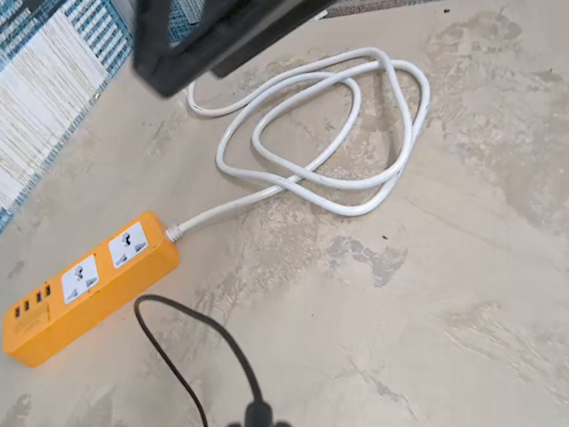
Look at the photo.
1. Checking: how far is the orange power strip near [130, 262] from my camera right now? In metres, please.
0.368 m.
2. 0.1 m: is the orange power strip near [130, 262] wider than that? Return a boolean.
False
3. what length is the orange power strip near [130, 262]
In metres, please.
0.159 m.
